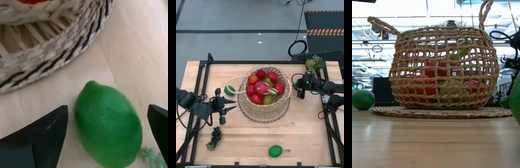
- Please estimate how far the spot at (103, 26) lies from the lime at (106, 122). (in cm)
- Looks like 12.0 cm.
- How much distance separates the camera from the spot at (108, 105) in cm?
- Looks like 10.5 cm.
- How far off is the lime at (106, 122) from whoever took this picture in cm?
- Approximately 10.1 cm.
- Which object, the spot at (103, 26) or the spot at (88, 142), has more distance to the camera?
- The spot at (103, 26), it's more distant.
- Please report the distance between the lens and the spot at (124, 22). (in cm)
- It's about 18.9 cm away.
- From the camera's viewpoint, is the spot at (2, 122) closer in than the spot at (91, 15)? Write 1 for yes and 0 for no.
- 1
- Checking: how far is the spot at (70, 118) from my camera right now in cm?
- The depth is 13.6 cm.
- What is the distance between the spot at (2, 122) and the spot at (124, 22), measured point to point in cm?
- Just about 17.3 cm.
